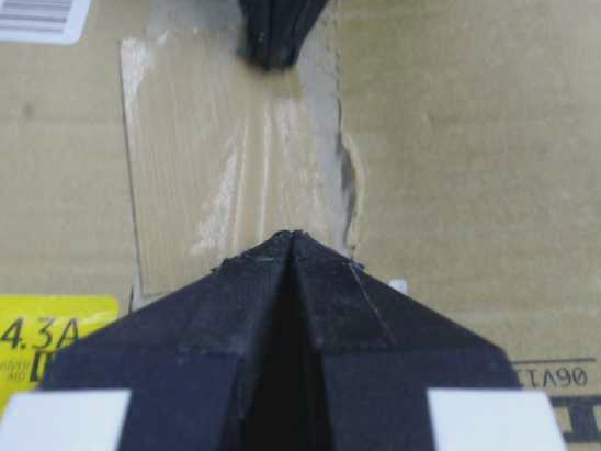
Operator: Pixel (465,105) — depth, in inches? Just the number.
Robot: 6.3
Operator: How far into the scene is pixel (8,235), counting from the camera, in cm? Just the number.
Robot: 14.6
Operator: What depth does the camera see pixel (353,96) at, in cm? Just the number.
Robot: 16.0
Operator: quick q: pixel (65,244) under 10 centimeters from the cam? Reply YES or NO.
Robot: NO
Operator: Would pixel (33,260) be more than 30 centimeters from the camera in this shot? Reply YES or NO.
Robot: NO
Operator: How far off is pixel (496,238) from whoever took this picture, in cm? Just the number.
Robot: 14.4
